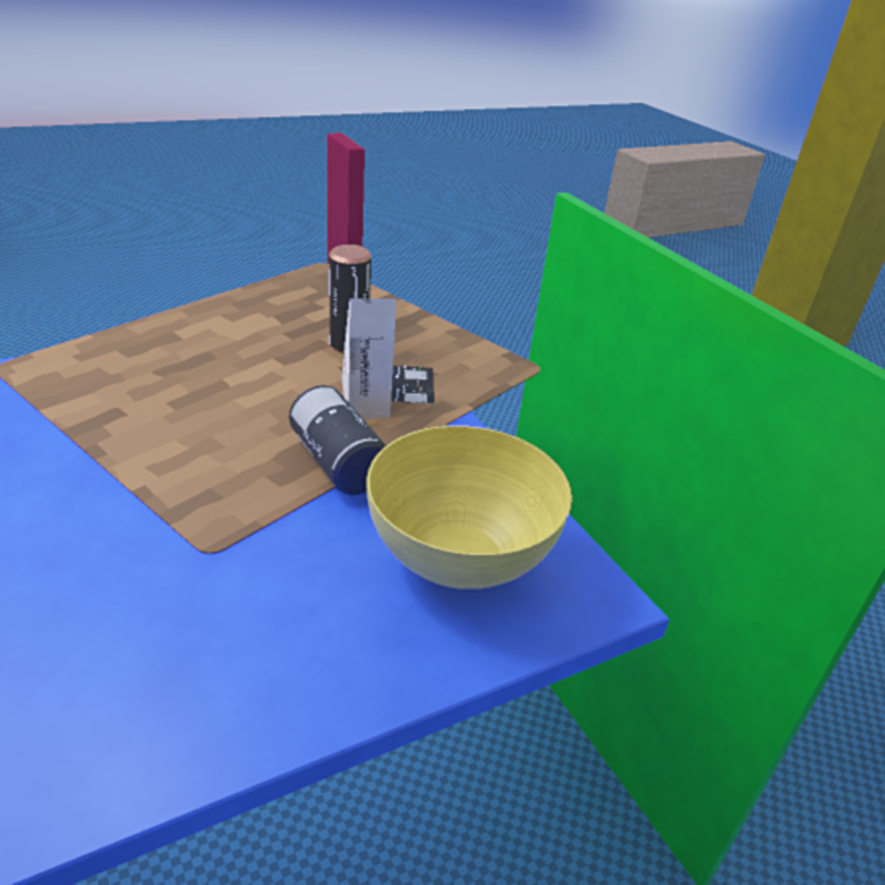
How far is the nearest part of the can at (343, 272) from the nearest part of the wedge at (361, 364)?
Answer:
Approximately 63 millimetres
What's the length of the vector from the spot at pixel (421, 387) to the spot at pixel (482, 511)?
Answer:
Approximately 256 millimetres
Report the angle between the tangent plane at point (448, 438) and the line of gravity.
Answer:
Approximately 6 deg
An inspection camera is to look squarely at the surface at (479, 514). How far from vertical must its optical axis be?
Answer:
Approximately 39 deg
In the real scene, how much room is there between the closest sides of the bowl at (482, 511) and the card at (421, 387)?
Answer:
Approximately 188 millimetres
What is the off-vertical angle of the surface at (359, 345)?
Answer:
Approximately 0 deg
